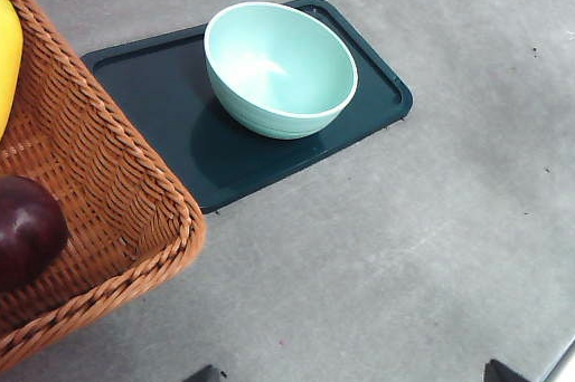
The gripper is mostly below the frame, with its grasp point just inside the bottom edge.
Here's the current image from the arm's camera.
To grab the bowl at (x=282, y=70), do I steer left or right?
Left
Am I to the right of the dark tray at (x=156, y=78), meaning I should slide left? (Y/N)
Y
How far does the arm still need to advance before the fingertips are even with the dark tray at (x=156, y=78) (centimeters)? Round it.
About 34 cm
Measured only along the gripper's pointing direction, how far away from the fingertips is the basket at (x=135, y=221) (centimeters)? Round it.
About 21 cm
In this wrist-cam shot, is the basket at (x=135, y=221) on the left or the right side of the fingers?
Left
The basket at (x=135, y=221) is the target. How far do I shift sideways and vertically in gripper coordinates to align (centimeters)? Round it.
14 cm left, 2 cm down
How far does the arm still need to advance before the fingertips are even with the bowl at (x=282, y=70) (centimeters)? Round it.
About 38 cm
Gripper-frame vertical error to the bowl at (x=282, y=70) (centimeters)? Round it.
7 cm up
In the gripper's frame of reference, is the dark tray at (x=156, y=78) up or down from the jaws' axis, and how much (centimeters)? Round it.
6 cm up
